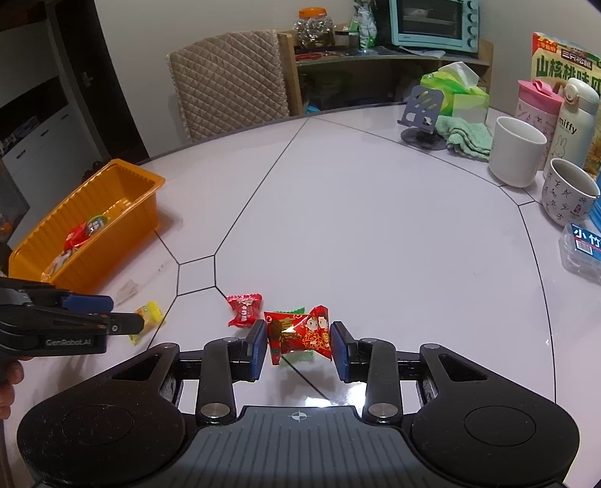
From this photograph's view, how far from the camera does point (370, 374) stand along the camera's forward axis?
0.072m

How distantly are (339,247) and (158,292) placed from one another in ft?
0.671

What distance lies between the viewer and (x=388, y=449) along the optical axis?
0.139ft

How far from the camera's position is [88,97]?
2072mm

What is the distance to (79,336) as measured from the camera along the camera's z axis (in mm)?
136

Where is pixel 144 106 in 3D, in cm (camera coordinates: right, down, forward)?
(-75.3, -68.2, 112.7)

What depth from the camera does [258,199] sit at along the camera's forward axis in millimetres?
376

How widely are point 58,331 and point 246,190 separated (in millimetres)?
310

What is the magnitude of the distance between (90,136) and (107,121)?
0.839 feet

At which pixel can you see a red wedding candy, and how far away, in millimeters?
(299, 333), 139 millimeters

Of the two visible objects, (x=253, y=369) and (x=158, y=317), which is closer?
(x=253, y=369)

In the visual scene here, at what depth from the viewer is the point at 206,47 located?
855 mm

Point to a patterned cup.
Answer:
(567, 193)

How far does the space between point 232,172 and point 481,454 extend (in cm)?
45.2

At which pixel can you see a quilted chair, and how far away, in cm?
(227, 79), 94.9 cm

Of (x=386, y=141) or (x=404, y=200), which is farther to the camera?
(x=386, y=141)

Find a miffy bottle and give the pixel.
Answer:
[573, 117]

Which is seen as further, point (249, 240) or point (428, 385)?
point (249, 240)

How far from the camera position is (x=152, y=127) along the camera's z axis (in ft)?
4.008

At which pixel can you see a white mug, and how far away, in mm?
[516, 151], 292 mm

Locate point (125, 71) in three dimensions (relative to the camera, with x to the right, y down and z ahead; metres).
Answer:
(-0.812, -0.821, 0.968)

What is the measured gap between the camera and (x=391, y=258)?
0.911ft

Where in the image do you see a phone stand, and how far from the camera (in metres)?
(422, 109), 0.394 metres
